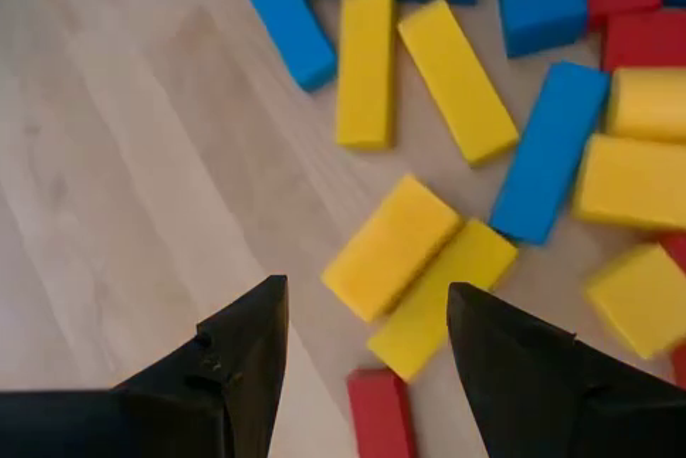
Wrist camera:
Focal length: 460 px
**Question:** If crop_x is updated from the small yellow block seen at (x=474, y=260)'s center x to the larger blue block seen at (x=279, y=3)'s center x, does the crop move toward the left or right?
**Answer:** left

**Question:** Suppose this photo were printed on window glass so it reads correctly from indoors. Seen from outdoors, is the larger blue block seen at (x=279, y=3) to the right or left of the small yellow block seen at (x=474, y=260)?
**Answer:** right

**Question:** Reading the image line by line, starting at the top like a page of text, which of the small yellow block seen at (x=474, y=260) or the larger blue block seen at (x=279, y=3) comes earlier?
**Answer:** the larger blue block

